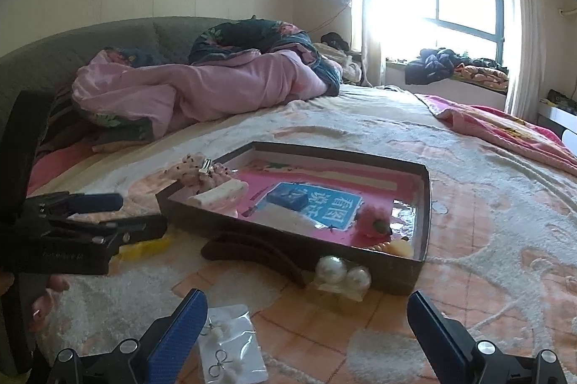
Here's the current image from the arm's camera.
The pink pompom is how far from the camera? No need to be exact.
0.24 m

The pink blanket at (487, 128) is how far from the camera? No need to be exact.
0.61 m

To grasp the pink pompom, what opening width is needed? No need to be exact.
0.03 m

What distance separates the pink blanket at (487, 128) from the pink pompom at (373, 218)? No need to be exact.
0.69 m

